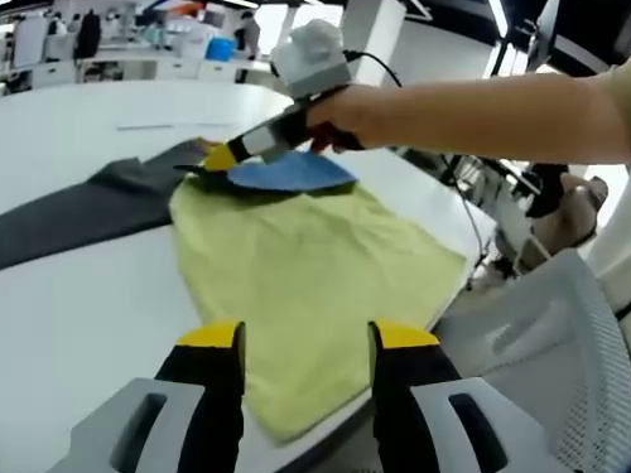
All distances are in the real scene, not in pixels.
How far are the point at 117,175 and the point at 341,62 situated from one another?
294 mm

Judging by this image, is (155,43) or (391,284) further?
(155,43)

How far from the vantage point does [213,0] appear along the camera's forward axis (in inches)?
161.56

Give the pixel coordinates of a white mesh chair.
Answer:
(547, 356)

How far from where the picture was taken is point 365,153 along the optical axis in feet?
2.235

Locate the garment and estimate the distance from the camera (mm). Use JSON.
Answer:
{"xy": [307, 260], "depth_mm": 279}

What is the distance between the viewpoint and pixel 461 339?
0.234 m

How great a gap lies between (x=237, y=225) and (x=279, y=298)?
0.102 meters

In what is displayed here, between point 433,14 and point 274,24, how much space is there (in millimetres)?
3620

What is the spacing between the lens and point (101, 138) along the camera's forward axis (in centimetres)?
34.1

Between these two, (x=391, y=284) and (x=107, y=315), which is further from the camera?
(x=391, y=284)

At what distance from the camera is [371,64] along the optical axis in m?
3.795

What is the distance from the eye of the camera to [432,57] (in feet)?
12.456

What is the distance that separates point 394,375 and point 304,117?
0.748ft

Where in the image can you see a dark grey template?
[67,216]

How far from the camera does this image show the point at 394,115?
0.717 ft

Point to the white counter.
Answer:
(42,291)

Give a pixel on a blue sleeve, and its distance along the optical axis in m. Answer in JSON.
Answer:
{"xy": [290, 174], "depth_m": 0.412}

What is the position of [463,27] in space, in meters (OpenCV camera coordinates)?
(2.756, -3.641, 3.136)

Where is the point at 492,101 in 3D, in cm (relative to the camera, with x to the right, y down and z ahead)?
(15.6, -11.1, 17.2)

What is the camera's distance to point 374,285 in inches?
11.04

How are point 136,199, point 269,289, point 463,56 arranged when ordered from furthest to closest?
point 463,56, point 136,199, point 269,289
